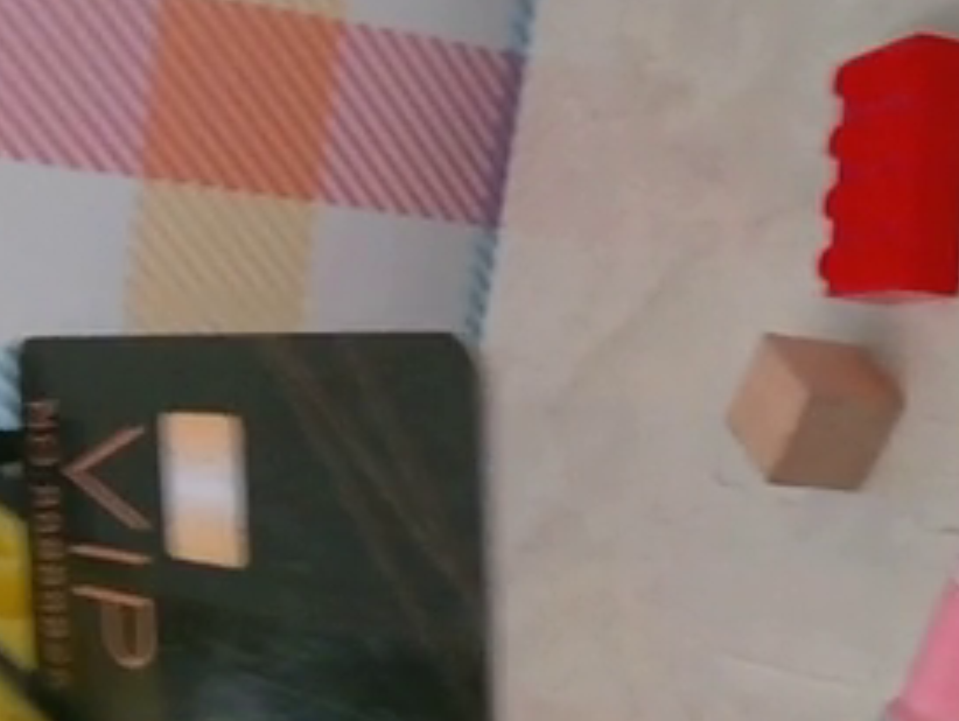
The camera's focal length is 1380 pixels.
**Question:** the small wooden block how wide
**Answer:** approximately 4.1 cm

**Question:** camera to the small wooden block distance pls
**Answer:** approximately 35.4 cm

